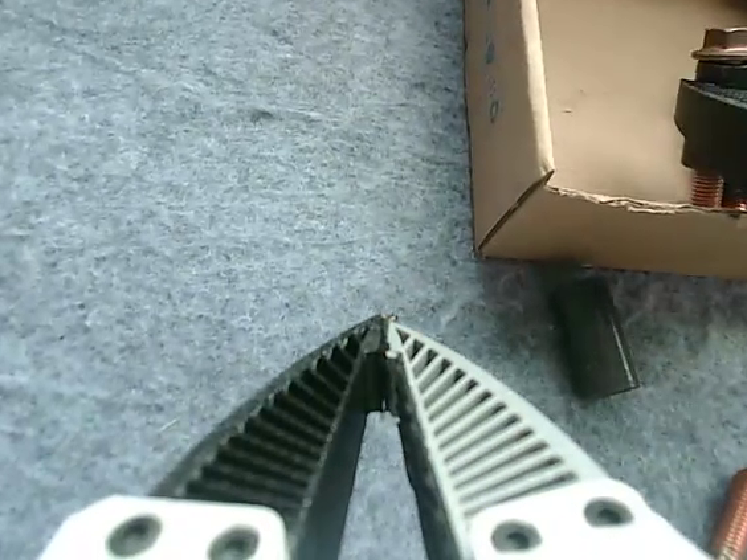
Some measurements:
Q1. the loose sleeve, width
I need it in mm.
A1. 17 millimeters

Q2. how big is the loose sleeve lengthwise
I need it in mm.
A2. 37 millimeters

